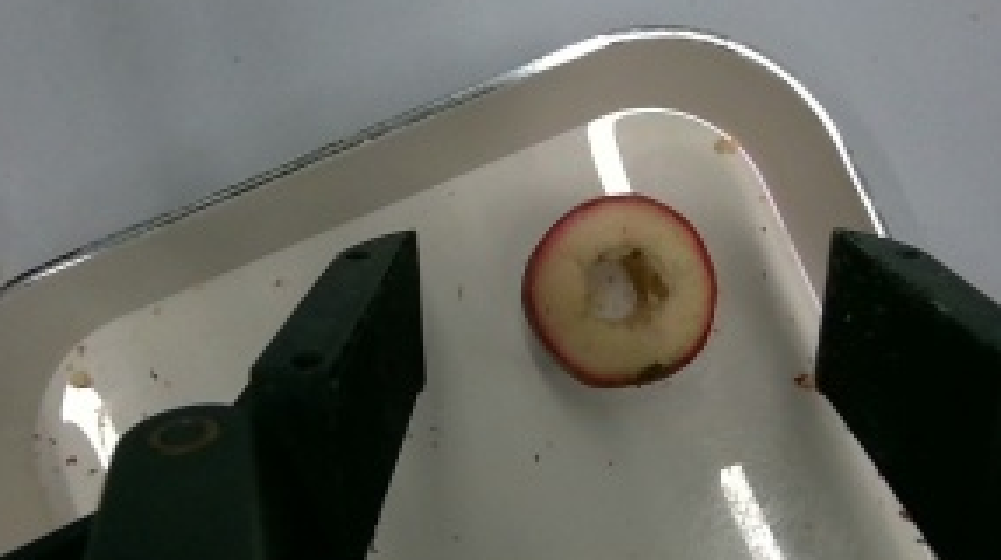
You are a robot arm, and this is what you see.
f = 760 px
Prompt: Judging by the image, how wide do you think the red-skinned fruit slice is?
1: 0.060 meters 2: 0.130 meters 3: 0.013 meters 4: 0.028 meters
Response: 4: 0.028 meters

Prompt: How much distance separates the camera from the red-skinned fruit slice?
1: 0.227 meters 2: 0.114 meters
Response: 2: 0.114 meters

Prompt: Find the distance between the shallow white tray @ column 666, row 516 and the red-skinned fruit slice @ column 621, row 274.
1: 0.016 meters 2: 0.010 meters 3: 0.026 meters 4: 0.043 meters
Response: 4: 0.043 meters

